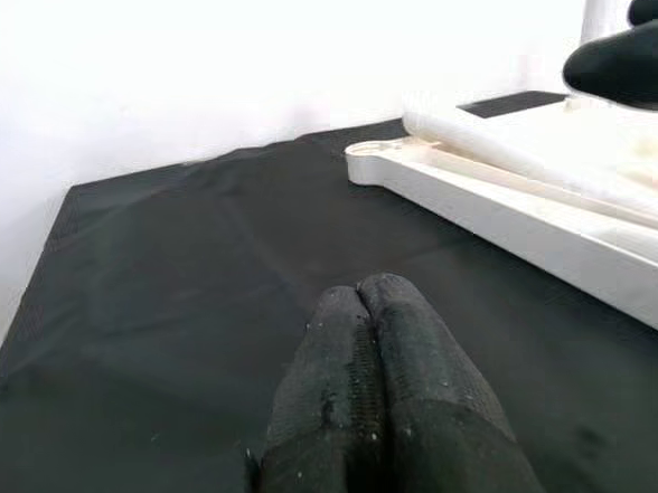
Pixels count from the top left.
Any idea how far point (207, 363) is from point (149, 433)?
[A] 10.5 cm
[B] 5.3 cm
[B]
Any idea how far point (458, 177) is from point (74, 329)?
[A] 21.8 cm
[B] 14.4 cm
[C] 49.6 cm
[D] 32.8 cm
[D]
Any idea how far point (55, 21) is from point (166, 92)?
[A] 40.1 cm
[B] 13.6 cm
[C] 8.0 cm
[D] 23.4 cm
[B]
Range to point (458, 177)?
[A] 22.7 cm
[B] 40.2 cm
[B]
I wonder if point (302, 21) is further away from the camera than point (207, 363).
[A] No
[B] Yes
[B]
From where the camera sits, does point (55, 21) lie nearer than point (74, 329)?
[A] No
[B] Yes
[A]
